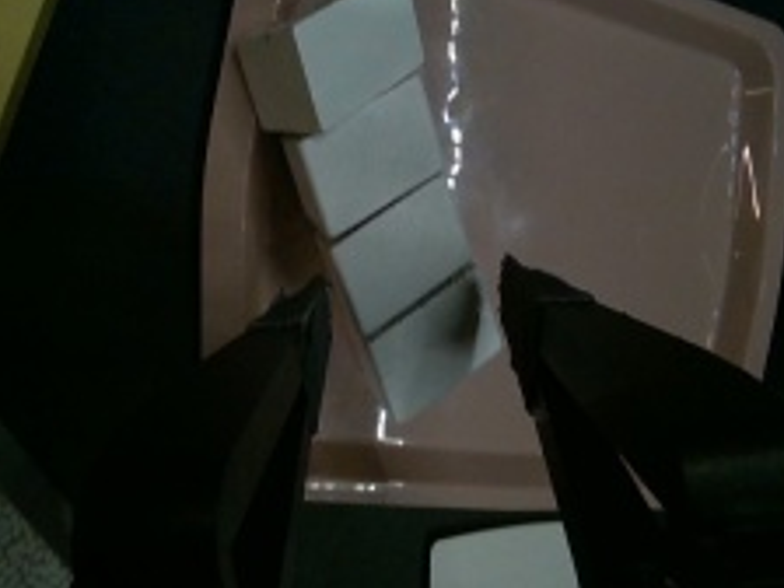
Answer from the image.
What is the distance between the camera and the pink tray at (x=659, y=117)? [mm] It's 221 mm away.
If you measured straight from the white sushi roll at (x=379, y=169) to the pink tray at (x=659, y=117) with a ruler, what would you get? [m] Looks like 0.134 m.
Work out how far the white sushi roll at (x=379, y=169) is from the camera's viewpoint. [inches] Looks like 6.0 in.
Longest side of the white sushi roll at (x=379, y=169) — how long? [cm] 3.9 cm or so.
